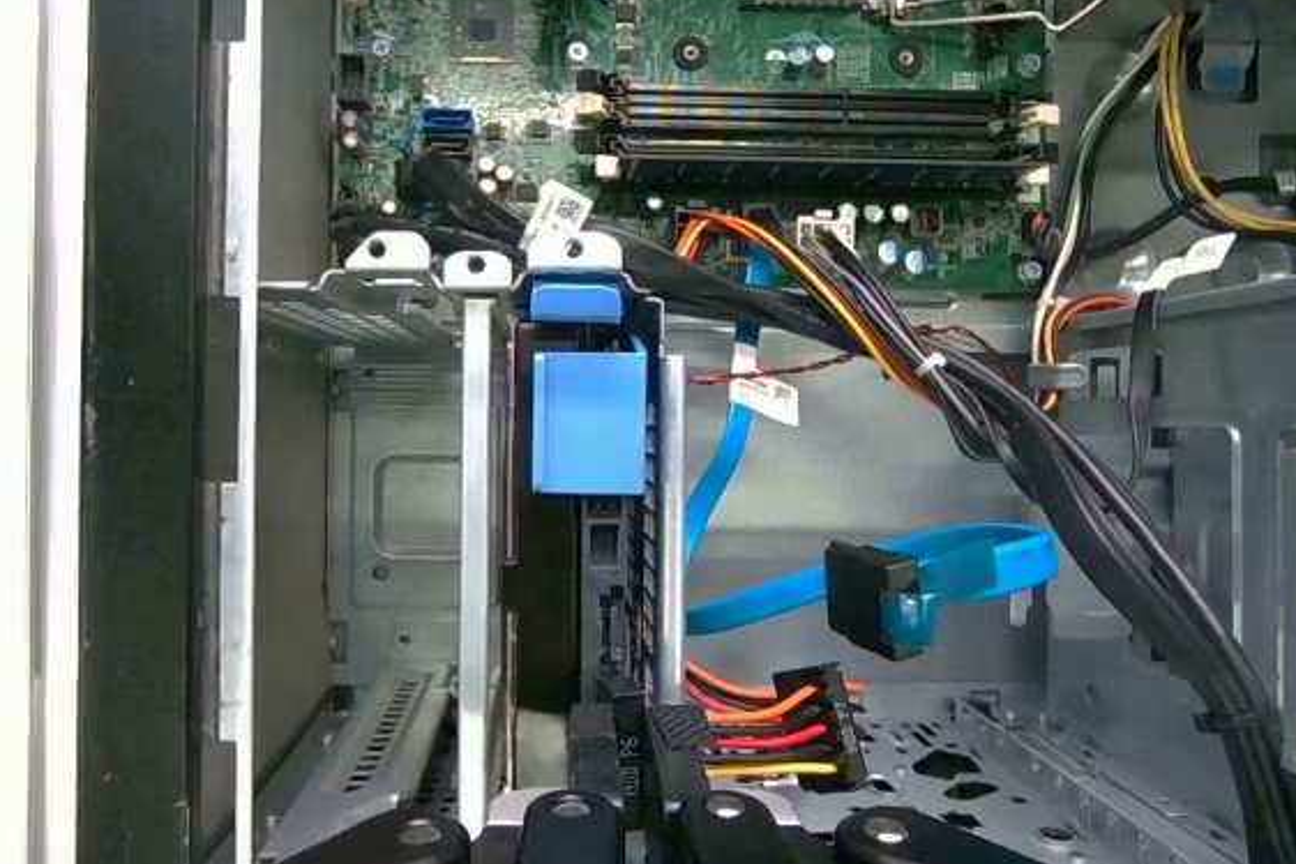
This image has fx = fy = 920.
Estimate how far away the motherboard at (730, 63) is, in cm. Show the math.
Actual size ≈ 24.2 cm
Endpoints: (337, 63), (1045, 63)
Apparent size = 1045 - 337 = 708 px
Distance from the camera = focal length * actual size / apparent size = 920 * 24.2 / 708 = 31.4 cm
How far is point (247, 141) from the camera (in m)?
0.158
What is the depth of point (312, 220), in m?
0.278
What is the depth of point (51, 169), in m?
0.325
